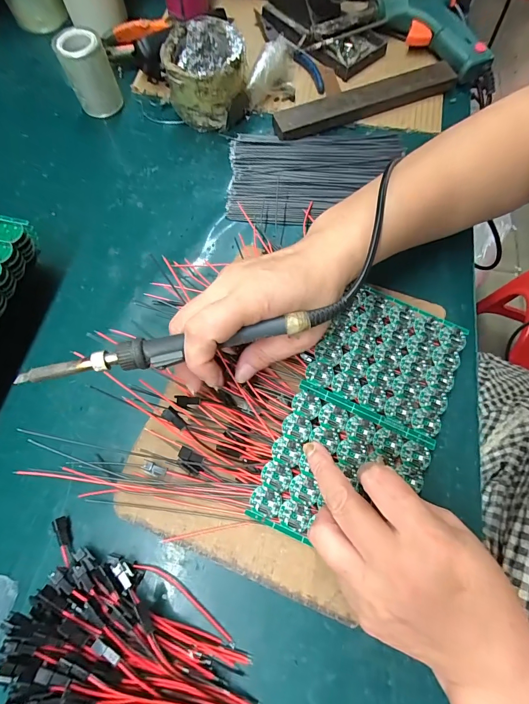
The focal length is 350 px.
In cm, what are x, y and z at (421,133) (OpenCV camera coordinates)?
(17.2, -23.9, 38.5)

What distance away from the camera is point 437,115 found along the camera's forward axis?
0.398 meters

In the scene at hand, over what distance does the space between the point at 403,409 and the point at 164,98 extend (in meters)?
0.437

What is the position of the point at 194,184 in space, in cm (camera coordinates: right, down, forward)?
(-7.5, -17.9, 37.5)

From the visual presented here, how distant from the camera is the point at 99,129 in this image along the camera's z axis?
415 millimetres

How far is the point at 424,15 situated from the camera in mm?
411

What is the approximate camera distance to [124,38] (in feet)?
1.475

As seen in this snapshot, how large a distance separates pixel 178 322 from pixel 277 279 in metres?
0.069

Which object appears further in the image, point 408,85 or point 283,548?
point 408,85

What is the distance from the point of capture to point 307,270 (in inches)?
9.00

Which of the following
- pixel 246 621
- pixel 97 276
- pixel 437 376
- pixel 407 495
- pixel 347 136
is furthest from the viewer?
pixel 347 136

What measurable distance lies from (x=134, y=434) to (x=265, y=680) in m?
0.186

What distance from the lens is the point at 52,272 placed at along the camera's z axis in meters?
0.337

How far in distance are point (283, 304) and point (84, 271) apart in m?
0.227

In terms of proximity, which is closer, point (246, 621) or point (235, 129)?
point (246, 621)

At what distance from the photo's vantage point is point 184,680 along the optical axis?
0.216 m

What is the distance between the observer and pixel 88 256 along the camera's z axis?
0.343 meters

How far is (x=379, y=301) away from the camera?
29.1 centimetres

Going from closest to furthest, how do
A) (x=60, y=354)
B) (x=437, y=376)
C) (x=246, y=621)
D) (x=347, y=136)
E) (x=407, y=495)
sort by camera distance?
(x=407, y=495) → (x=246, y=621) → (x=437, y=376) → (x=60, y=354) → (x=347, y=136)

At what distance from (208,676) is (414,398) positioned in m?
0.231

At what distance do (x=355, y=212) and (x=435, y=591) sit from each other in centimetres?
23.5

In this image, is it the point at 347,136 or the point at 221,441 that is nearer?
the point at 221,441

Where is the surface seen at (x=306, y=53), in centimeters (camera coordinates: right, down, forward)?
(5.0, -35.9, 42.3)
